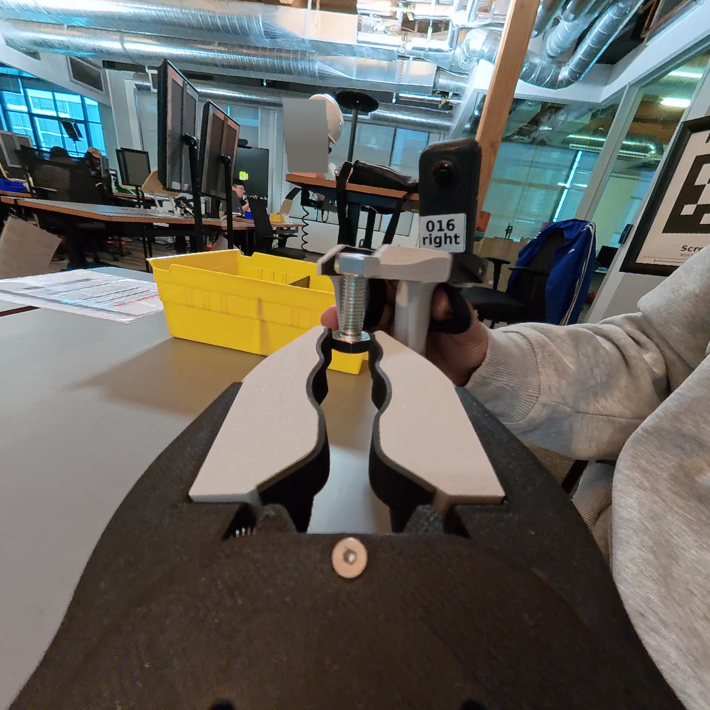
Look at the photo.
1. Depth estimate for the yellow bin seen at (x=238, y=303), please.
36.3 centimetres
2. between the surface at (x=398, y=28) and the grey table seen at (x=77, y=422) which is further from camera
The surface at (x=398, y=28)
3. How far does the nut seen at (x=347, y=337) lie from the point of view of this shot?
12.9 centimetres
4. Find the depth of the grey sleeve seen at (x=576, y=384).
27.2 centimetres
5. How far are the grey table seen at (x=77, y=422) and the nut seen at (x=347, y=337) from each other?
26.0 centimetres
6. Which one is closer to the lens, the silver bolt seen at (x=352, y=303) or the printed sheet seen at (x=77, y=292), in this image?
The silver bolt
